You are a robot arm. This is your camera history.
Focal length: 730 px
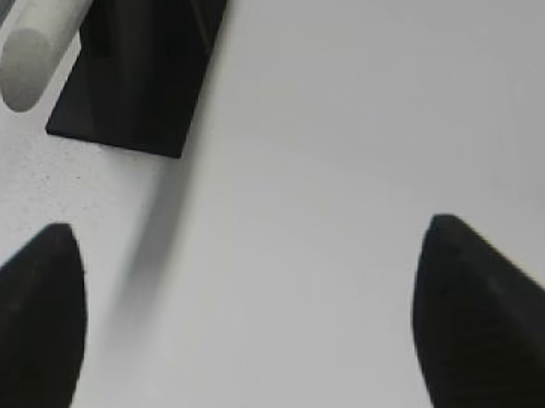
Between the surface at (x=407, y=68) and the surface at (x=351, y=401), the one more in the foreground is the surface at (x=351, y=401).
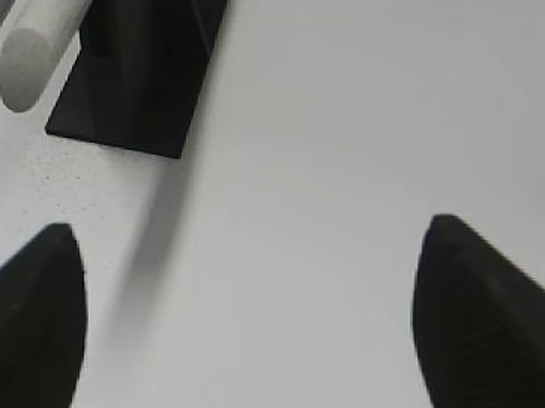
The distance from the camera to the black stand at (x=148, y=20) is 15 inches.
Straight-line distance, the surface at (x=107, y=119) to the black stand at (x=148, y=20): 2 inches.
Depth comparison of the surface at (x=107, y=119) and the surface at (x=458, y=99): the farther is the surface at (x=458, y=99).
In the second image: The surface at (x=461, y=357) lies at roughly 4 inches from the camera.
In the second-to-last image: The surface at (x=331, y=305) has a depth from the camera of 15 inches.
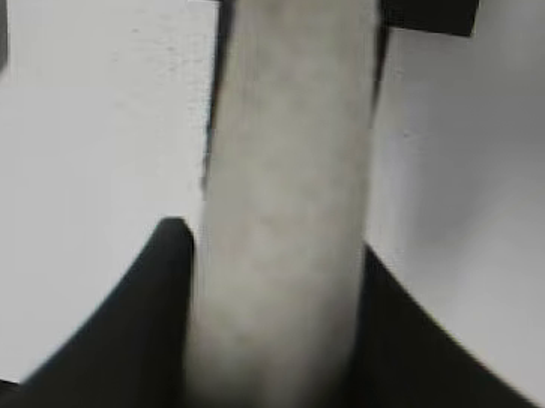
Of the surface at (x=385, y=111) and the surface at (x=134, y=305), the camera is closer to the surface at (x=134, y=305).
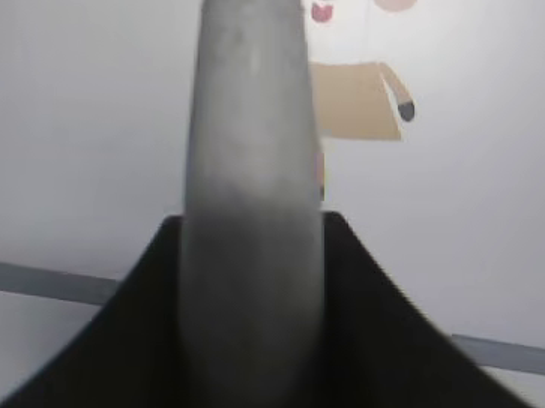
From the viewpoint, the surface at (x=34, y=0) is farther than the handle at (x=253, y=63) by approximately 5 inches.
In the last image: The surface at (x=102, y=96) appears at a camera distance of 9 inches.
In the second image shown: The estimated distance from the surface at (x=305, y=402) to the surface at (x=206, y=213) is 4 inches.
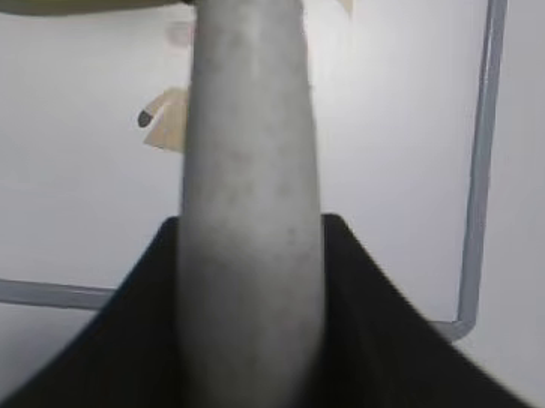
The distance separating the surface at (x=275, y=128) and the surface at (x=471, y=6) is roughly 9 inches.
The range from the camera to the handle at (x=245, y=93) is 4 inches.
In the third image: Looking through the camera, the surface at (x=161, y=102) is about 9 inches away.
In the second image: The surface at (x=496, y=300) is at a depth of 4 inches.
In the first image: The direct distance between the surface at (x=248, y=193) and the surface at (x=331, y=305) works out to 3 inches.
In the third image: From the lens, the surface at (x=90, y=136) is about 9 inches away.
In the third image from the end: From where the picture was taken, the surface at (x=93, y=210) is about 10 inches away.
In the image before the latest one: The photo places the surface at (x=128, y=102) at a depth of 9 inches.
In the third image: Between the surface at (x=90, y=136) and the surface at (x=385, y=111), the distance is 4 inches.
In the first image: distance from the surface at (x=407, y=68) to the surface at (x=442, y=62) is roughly 1 inch
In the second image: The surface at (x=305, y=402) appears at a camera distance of 14 inches.
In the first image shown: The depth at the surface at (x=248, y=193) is 16 inches.
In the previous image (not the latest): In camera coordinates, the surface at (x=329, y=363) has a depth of 4 inches.
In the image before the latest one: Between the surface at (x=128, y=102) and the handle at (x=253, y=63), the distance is 5 inches.
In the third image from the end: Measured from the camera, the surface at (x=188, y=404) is 3 inches away.
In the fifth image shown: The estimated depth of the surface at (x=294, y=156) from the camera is 4 inches.
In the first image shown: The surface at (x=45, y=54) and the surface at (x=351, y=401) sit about 8 inches from each other.
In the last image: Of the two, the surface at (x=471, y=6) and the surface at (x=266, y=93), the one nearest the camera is the surface at (x=266, y=93).
